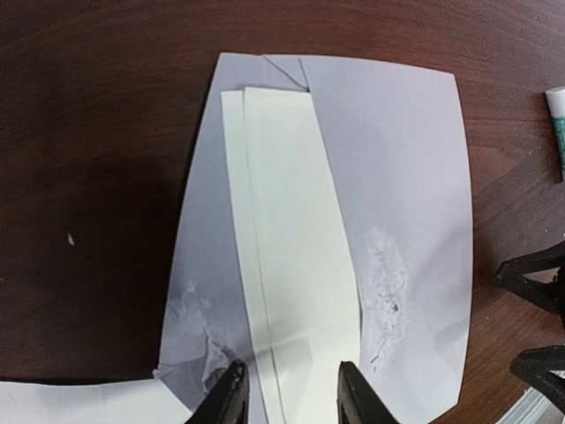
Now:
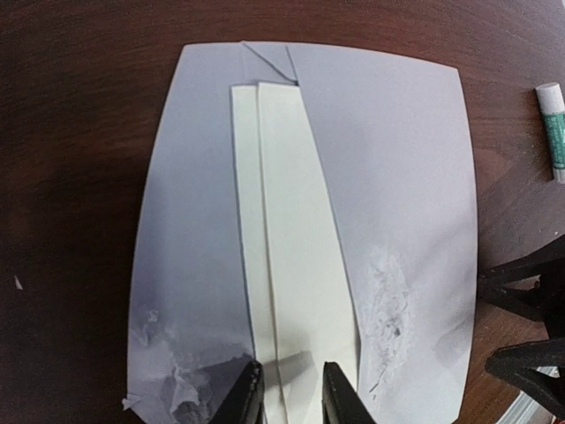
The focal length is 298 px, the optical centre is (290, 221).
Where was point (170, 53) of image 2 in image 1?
[208, 58]
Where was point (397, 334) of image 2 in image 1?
[395, 309]
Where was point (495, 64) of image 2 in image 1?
[502, 68]
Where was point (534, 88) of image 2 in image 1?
[544, 92]
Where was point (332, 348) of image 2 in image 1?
[336, 317]
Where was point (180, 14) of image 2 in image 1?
[216, 25]
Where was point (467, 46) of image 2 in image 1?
[473, 51]
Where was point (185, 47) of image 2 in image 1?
[221, 54]
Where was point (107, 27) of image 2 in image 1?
[155, 34]
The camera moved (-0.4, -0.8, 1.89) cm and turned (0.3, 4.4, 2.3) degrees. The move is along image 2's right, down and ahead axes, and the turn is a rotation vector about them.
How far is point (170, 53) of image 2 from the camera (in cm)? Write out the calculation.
In image 1: (208, 58)
Lens distortion: too large to triangulate
Depth ~ 7.5 cm
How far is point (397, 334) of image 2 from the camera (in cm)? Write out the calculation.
In image 1: (395, 309)
Lens distortion: too large to triangulate
Depth ~ 11.9 cm
